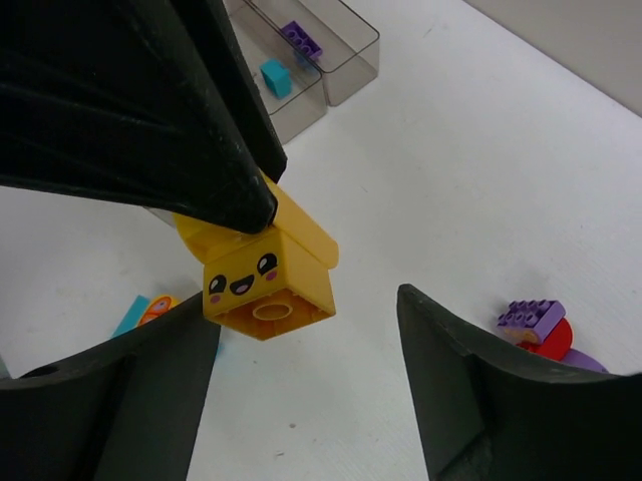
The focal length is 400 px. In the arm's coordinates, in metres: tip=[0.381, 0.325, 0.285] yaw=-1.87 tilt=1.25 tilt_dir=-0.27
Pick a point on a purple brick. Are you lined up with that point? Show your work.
Purple brick: pixel (529, 321)
Where the gripper would land if lowered straight down: (309, 294)
Error right in the picture ~ 0.148 m
Error up in the picture ~ 0.018 m, ignoring height (the point only appears below the landing spot because of the viewpoint)
Picture right, in the arm's axes = (cos(yaw), sin(yaw)) = (cos(-1.87), sin(-1.87)) = (-0.295, -0.956)
Picture up, in the arm's axes = (-sin(yaw), cos(yaw)) = (0.956, -0.295)
Move = error right * picture right + error up * picture up = 0.148 * (-0.295, -0.956) + 0.018 * (0.956, -0.295) = (-0.026, -0.147) m
Target = tip + move = (0.381, 0.325) + (-0.026, -0.147) = (0.355, 0.178) m
Distance to move = sqrt((-0.026)**2 + (-0.147)**2) = 0.149 m
Lined up (within 0.02 m)? 0.149 >= 0.02, so no
